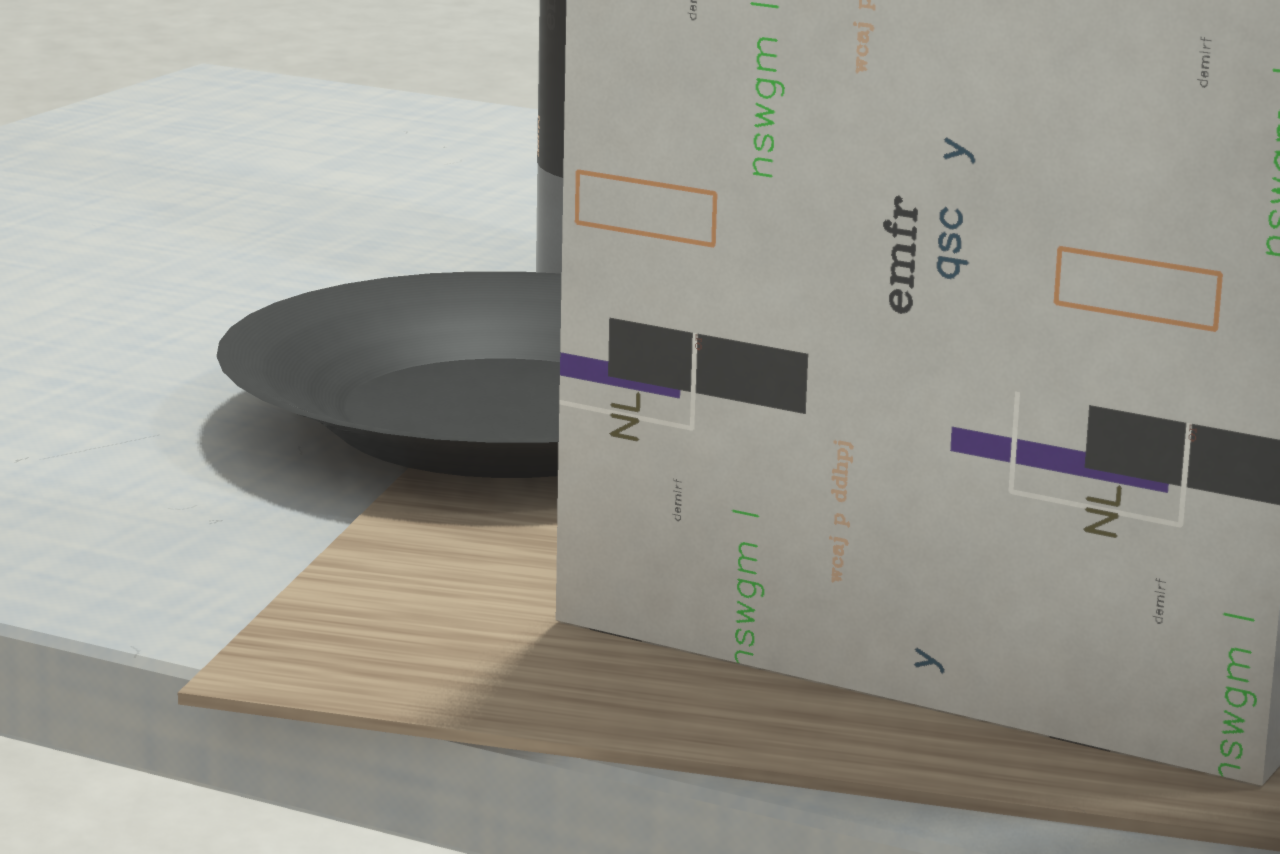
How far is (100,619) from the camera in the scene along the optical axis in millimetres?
690

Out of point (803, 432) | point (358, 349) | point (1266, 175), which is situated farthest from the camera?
point (358, 349)

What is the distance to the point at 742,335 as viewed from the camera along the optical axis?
2.116ft

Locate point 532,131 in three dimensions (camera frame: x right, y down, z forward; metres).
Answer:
(-0.039, -0.108, 1.143)

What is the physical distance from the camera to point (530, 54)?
4.884 m

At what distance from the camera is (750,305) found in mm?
642

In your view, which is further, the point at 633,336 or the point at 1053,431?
the point at 633,336

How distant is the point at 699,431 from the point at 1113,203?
0.107 metres

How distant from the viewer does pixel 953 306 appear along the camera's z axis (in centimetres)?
62.0

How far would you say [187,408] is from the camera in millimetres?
831

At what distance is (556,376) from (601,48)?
0.693 feet

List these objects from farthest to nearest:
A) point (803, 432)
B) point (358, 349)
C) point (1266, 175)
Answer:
point (358, 349)
point (803, 432)
point (1266, 175)

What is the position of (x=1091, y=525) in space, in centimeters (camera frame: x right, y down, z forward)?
(8.9, 1.9, 61.8)

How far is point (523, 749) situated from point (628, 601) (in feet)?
0.189

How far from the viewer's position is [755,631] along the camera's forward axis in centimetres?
66.3

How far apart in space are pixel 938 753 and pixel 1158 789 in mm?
44

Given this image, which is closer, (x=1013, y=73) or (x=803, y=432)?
(x=1013, y=73)

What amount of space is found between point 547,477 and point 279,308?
10.9 cm

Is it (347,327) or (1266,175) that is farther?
(347,327)

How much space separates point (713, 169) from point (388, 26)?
14.718 ft

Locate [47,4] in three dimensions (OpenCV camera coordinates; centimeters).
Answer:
(-97.6, -69.6, 516.6)

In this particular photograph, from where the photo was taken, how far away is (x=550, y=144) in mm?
906

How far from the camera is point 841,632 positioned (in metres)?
0.653
